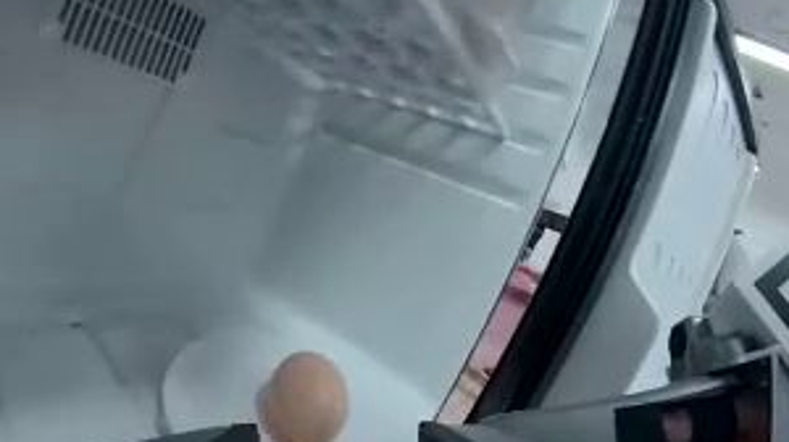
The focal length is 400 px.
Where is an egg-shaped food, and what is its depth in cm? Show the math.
Position in the image: (303, 401)
Endpoints: (270, 370), (337, 437)
Apparent size = sqrt((337 - 270)^2 + (437 - 370)^2) = 95 px
Physical size ≈ 4.8 cm
Distance from the camera = focal length * physical size / apparent size = 400 * 4.8 / 95 = 20.2 cm
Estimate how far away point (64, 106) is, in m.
0.191
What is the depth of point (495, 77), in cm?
18.5
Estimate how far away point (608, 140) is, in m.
0.236
